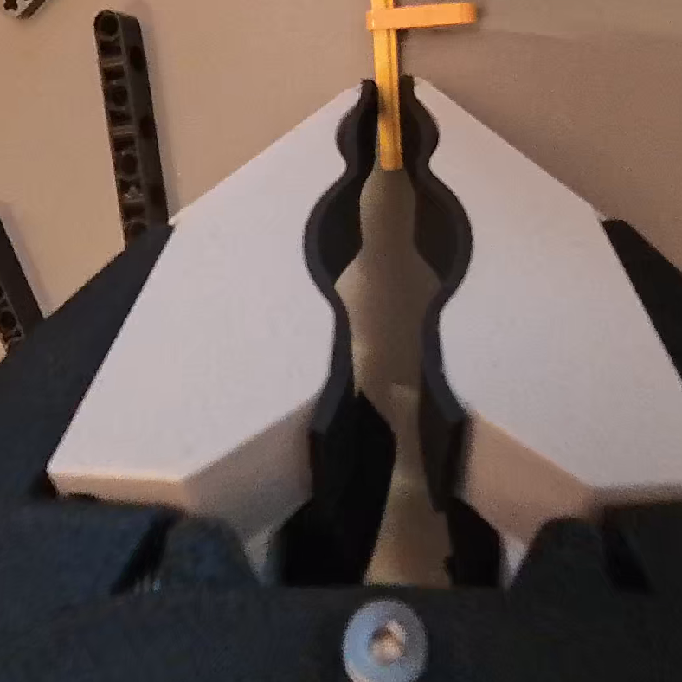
Distance of the black beam seen at <129, 131> from the lens?
[A] 30.6 centimeters [B] 15.7 centimeters [C] 59.6 centimeters
Answer: [B]
Distance of the thin orange cross-piece seen at <424, 16> from the lens?
[A] 46.6 centimeters [B] 6.8 centimeters [C] 12.9 centimeters [D] 24.6 centimeters
Answer: [C]
Distance of the point at <551, 664> from the lens?
[A] 11.4 centimeters [B] 5.5 centimeters
Answer: [B]
Distance of the point at <89, 183> from the lens?
[A] 4.5 centimeters [B] 8.8 centimeters [C] 33.7 centimeters [D] 17.2 centimeters
Answer: [D]
Distance of the point at <353, 582> from the lens?
[A] 18.1 centimeters [B] 10.6 centimeters
Answer: [A]
Distance of the point at <403, 417> from the lens?
[A] 61.4 centimeters [B] 32.2 centimeters [C] 8.8 centimeters [D] 16.9 centimeters
Answer: [D]
camera to the point at <199, 395> distance pls
[A] 1.9 centimeters [B] 7.7 centimeters [C] 3.8 centimeters [D] 1.0 centimeters
Answer: [B]
